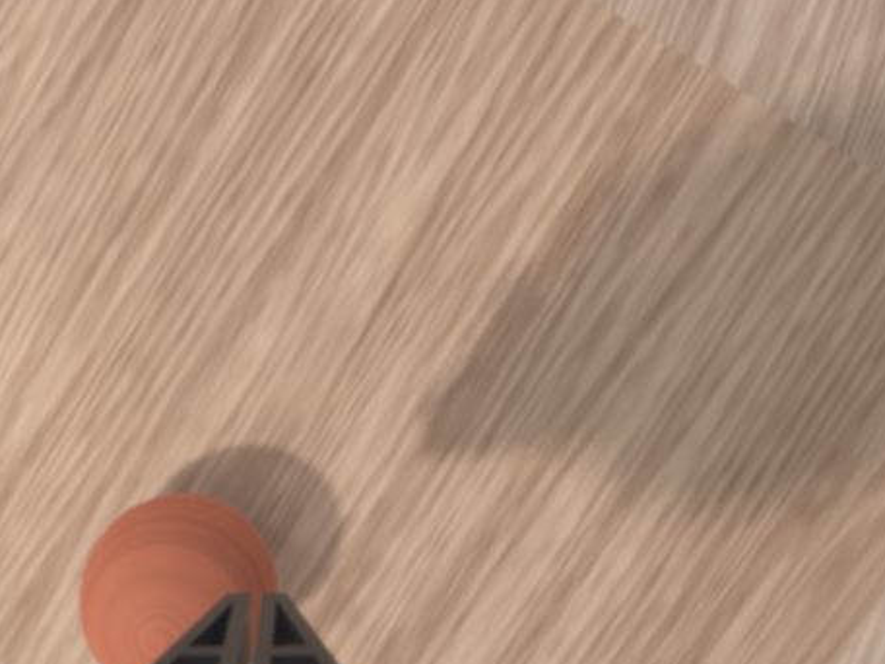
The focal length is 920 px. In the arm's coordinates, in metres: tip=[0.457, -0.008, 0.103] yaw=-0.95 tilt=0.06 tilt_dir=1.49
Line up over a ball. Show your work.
Ball: pixel (167, 577)
Spot straight below the gripper: (287, 497)
Error right in the picture: about -0.020 m
Error up in the picture: about -0.003 m
Picture right, in the arm's axes = (cos(yaw), sin(yaw)) = (cos(-0.95), sin(-0.95)) = (0.582, -0.813)
Picture up, in the arm's axes = (-sin(yaw), cos(yaw)) = (0.813, 0.582)
Move = error right * picture right + error up * picture up = -0.020 * (0.582, -0.813) + (-0.003) * (0.813, 0.582) = (-0.014, 0.015) m
Goal = tip + move = (0.457, -0.008) + (-0.014, 0.015) = (0.443, 0.007) m
Distance to move = sqrt((-0.014)^2 + 0.015^2) = 0.021 m
Lined up to begin with (within 0.02 m)? 0.021 >= 0.02, so no
